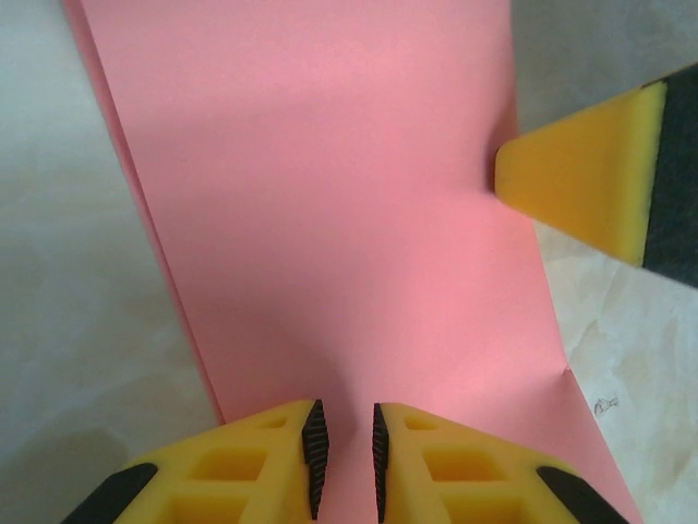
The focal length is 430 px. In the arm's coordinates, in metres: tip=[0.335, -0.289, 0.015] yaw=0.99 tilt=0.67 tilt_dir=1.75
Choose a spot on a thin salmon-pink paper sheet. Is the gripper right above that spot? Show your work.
Thin salmon-pink paper sheet: pixel (307, 142)
Going straight down, the gripper lands at: (337, 417)
Offset right in the picture ≈ -0.008 m
Offset up in the picture ≈ 0.060 m
Picture right, in the arm's axes = (cos(yaw), sin(yaw)) = (cos(0.99), sin(0.99)) = (0.549, 0.836)
Picture up, in the arm's axes = (-sin(yaw), cos(yaw)) = (-0.836, 0.549)
Move = offset right × picture right + offset up × picture up = -0.008 × (0.549, 0.836) + 0.060 × (-0.836, 0.549) = (-0.055, 0.026) m
New position = tip + move = (0.335, -0.289) + (-0.055, 0.026) = (0.280, -0.263) m
Length of the move = √((-0.055)² + 0.026²) = 0.061 m
Lined up (within 0.02 m)? 0.061 ≥ 0.02, so no
